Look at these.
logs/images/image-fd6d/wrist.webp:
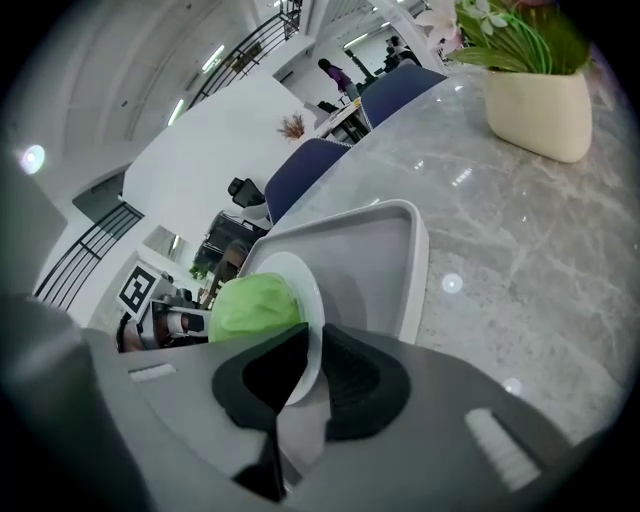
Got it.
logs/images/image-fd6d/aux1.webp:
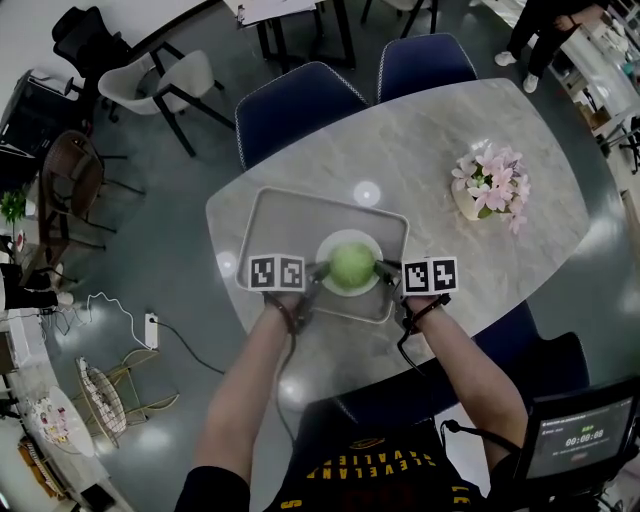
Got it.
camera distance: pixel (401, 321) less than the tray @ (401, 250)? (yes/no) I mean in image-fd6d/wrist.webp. Yes
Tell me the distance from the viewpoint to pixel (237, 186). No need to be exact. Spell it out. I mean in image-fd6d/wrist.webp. Two hundred twenty-seven centimetres
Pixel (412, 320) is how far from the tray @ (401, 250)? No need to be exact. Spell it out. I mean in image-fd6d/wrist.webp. Six centimetres
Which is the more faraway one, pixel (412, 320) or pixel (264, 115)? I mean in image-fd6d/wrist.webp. Pixel (264, 115)
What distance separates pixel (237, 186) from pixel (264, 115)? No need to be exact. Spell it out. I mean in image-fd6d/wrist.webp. One hundred twenty-six centimetres
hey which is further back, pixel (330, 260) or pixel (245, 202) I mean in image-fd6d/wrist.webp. Pixel (245, 202)
